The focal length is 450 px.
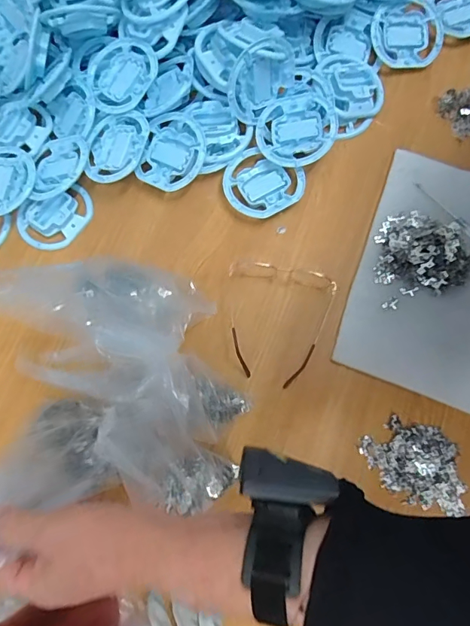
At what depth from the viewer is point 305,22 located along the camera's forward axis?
0.633 m

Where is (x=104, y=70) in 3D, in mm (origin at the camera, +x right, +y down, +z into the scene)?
(-187, -350, 628)

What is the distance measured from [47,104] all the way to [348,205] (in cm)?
45.5

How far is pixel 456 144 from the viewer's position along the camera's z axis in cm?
61.9

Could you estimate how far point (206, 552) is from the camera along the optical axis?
28.8 centimetres

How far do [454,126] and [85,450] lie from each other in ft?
2.088

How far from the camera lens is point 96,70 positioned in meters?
0.630

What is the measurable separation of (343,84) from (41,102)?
0.429 m

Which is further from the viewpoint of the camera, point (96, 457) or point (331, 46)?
point (331, 46)

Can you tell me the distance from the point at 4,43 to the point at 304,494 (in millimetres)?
778

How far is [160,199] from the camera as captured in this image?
2.059 feet

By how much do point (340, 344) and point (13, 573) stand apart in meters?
0.390

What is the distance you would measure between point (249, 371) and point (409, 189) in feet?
1.066

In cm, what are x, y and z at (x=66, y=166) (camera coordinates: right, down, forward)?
(-23.3, -20.4, 61.0)

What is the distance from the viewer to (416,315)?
1.825 ft

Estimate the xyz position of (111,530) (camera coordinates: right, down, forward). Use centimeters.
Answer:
(-8.1, 14.1, 29.5)

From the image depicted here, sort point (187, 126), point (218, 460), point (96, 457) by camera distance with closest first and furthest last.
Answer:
point (96, 457)
point (218, 460)
point (187, 126)

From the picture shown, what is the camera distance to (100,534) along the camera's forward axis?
0.956 feet

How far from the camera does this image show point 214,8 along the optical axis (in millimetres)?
608

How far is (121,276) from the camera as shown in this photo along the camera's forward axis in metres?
0.556

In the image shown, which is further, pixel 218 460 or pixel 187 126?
pixel 187 126

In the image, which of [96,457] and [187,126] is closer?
[96,457]

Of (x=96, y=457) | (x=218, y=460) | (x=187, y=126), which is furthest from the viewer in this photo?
(x=187, y=126)
